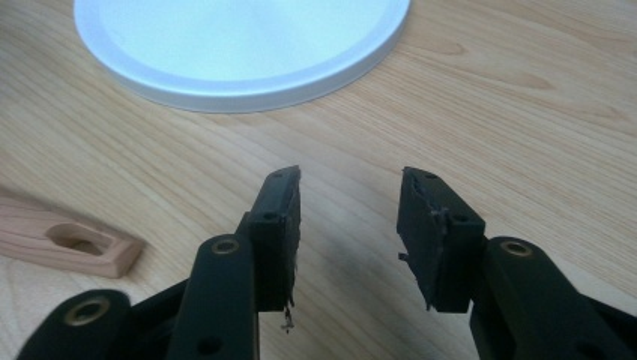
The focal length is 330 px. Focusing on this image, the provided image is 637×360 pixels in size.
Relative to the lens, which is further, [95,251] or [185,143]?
[185,143]

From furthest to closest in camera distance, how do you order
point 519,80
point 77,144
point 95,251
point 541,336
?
1. point 519,80
2. point 77,144
3. point 95,251
4. point 541,336

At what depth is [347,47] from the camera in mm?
177

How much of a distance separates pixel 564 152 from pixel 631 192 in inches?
1.22

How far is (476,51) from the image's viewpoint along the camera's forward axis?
7.47 inches

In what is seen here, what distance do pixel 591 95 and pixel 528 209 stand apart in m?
0.086

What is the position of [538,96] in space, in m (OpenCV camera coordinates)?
(0.118, -0.044, 0.173)

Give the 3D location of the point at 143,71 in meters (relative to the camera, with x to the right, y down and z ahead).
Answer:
(-0.090, -0.056, 0.168)

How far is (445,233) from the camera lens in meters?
0.073

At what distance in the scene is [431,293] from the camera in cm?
7.8

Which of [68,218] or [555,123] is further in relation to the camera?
[555,123]

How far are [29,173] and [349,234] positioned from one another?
15.1 centimetres

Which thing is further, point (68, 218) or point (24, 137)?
point (24, 137)

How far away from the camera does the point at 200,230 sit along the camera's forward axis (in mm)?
138

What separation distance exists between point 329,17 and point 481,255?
0.539 ft

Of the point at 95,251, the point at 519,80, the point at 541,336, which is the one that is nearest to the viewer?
the point at 541,336

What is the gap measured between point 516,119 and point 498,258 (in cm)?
12.8

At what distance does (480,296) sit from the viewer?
0.234 ft

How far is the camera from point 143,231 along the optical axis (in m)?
0.137

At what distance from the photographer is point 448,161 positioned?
6.08 inches

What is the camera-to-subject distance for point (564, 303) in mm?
54

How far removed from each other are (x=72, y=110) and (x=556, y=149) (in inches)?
9.66

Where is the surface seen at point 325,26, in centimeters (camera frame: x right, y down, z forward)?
(0.4, -8.8, 18.6)
